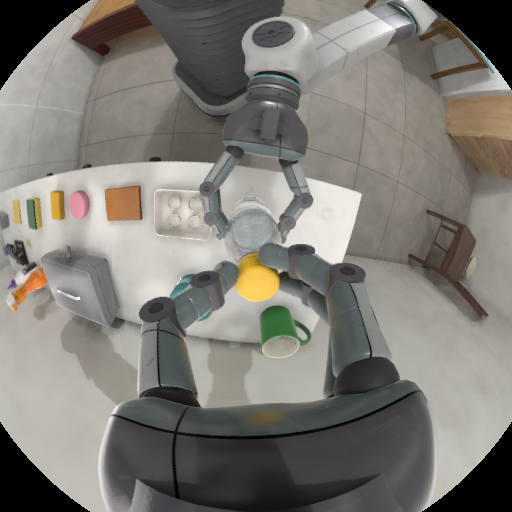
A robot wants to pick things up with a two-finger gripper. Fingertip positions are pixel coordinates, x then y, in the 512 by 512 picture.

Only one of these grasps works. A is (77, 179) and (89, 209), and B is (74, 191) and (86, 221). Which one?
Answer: B

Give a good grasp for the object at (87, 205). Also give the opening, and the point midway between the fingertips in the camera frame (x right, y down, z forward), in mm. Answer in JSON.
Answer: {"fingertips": [[79, 186], [85, 220]], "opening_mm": 84, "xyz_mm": [-401, -120, 275]}

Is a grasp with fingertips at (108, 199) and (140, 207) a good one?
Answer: No

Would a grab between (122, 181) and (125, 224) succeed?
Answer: Yes

